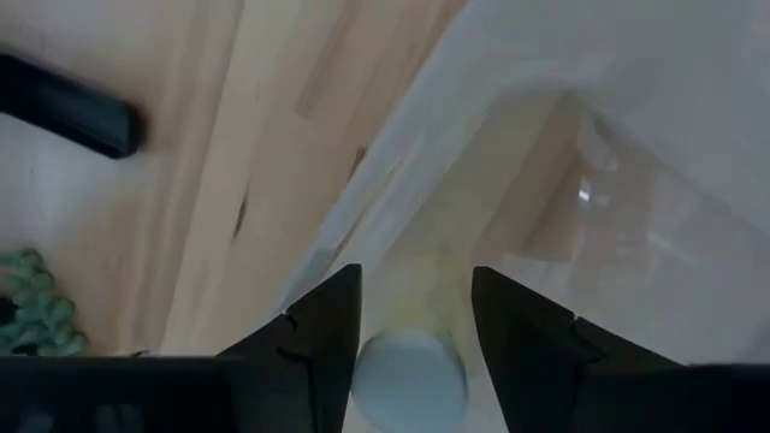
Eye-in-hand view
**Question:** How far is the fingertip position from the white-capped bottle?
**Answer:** About 0.029 m

